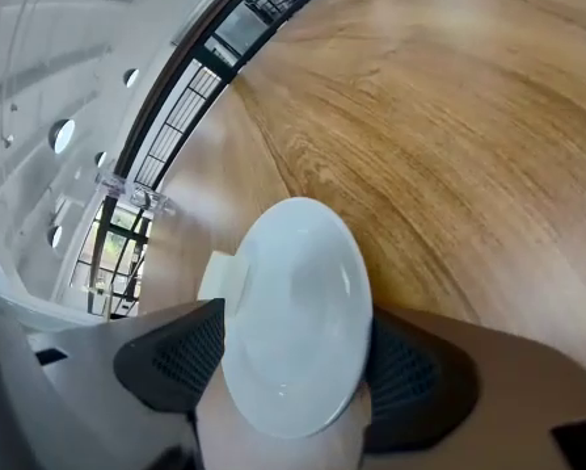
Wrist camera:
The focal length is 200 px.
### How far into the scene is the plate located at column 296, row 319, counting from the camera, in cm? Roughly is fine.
Roughly 11 centimetres.

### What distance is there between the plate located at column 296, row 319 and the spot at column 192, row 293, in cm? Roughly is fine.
That's roughly 18 centimetres.

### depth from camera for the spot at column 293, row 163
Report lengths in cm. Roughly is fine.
Approximately 18 centimetres.

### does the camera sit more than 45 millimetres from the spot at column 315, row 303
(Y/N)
Y

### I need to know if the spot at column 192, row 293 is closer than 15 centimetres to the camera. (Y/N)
N

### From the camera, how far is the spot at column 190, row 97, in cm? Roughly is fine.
Roughly 425 centimetres from the viewpoint.

